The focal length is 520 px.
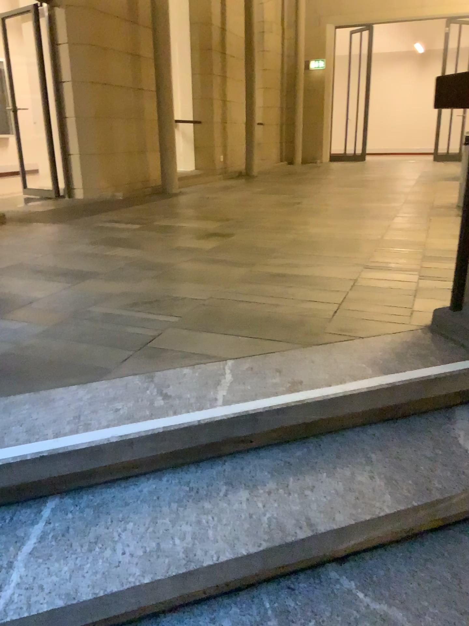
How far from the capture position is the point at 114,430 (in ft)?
4.48

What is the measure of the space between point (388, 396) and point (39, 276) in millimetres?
2053

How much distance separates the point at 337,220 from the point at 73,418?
350cm

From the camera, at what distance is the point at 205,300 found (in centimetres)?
241

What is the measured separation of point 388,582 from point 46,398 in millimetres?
1058

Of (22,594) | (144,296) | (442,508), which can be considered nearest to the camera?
(22,594)

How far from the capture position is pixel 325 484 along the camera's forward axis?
1.39 m

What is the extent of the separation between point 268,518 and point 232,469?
0.21 meters

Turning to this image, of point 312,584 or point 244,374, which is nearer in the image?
point 312,584

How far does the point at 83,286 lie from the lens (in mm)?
2688

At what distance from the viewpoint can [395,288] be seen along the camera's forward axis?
2.57 m

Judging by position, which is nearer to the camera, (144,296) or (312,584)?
(312,584)

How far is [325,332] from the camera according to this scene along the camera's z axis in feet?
6.62

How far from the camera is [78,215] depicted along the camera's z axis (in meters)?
4.95

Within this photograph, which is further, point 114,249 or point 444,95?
point 114,249

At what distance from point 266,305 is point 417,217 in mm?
2691

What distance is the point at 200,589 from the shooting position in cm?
121

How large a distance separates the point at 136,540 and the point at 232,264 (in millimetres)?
2034

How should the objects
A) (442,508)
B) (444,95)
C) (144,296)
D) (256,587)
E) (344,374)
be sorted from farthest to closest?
(144,296), (444,95), (344,374), (442,508), (256,587)

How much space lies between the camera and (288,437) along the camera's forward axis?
1588 mm

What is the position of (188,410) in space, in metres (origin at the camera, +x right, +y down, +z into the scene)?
(-0.13, 0.30, 1.48)

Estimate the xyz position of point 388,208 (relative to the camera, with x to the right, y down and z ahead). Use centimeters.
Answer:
(149, -94, 500)

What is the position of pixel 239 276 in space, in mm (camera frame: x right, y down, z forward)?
(32, -161, 2811)
